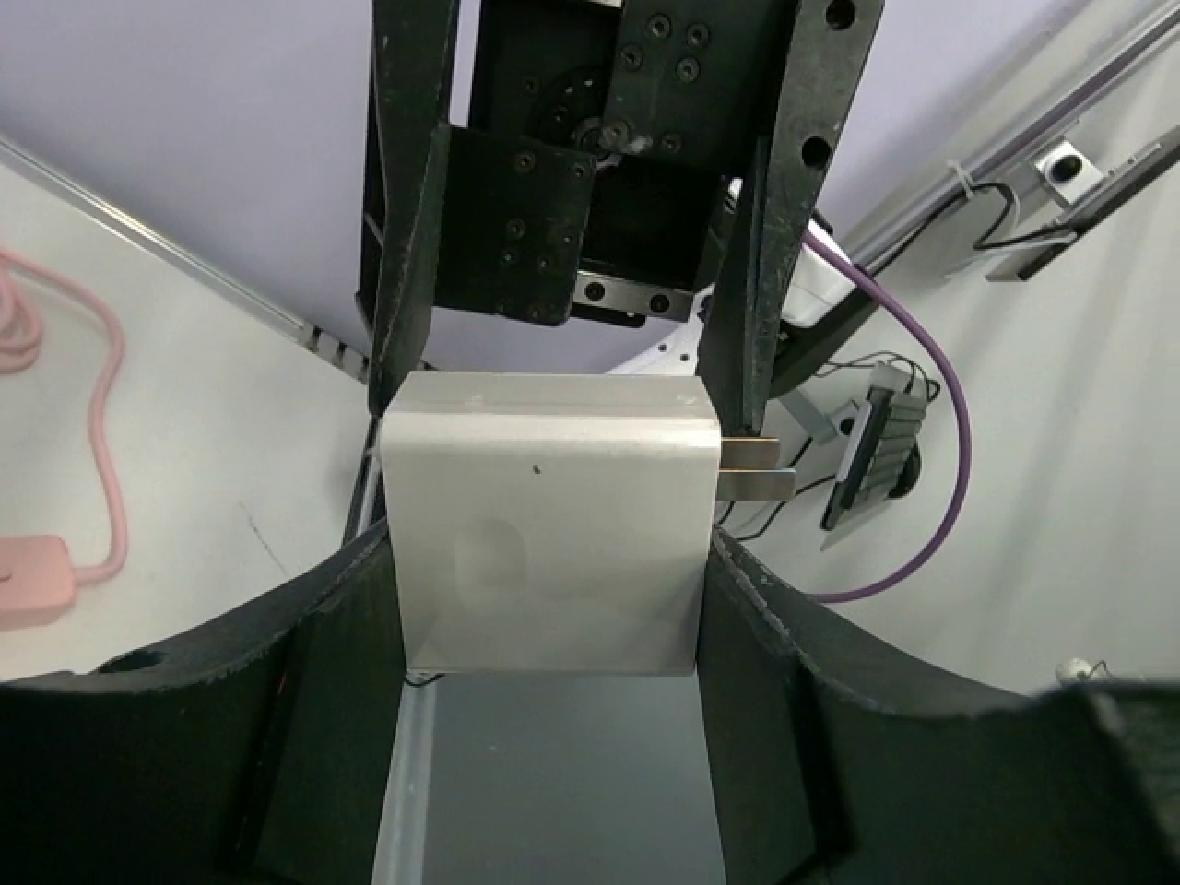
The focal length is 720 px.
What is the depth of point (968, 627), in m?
1.471
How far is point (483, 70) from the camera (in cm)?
18.5
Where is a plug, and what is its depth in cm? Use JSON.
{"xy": [39, 589], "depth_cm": 37.9}
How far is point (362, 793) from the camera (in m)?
0.106
